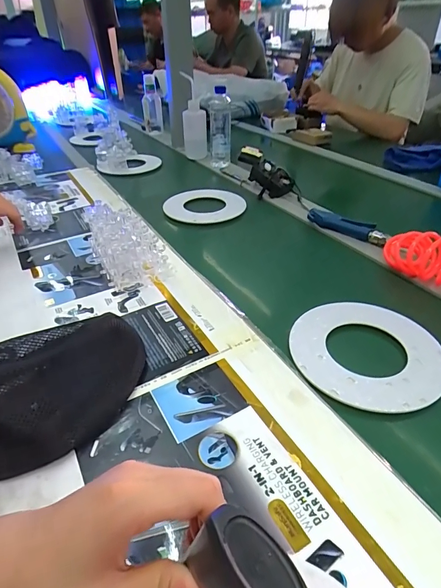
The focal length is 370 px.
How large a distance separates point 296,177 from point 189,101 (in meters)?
0.661

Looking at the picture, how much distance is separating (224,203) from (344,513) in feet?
2.302

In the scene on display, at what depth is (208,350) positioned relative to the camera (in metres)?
0.491

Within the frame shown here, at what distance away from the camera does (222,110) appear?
106.5 cm

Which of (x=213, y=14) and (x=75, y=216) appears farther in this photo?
(x=213, y=14)

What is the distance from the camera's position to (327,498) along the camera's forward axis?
0.336 meters

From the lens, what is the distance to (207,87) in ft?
5.090

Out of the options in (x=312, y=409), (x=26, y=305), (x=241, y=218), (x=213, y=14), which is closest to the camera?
(x=312, y=409)

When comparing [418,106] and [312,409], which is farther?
[418,106]

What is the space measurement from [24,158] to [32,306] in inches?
29.78

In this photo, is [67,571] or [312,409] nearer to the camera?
[67,571]

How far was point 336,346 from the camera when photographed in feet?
1.635

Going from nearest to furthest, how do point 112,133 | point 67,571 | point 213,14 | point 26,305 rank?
point 67,571, point 26,305, point 112,133, point 213,14

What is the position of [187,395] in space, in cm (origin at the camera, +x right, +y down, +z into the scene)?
(-3.9, 11.8, 43.4)

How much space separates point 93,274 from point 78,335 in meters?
0.253

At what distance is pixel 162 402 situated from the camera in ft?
1.401

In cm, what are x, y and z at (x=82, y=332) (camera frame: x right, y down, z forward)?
(-15.7, 4.4, 42.3)

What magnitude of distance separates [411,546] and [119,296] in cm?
47.9

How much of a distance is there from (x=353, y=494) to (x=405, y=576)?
66 millimetres

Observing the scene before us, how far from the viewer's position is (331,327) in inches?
20.65

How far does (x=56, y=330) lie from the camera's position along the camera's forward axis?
43.8 centimetres

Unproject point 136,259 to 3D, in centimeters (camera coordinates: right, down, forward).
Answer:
(-13.4, -5.5, 59.4)

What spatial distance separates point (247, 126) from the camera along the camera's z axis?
1565 millimetres
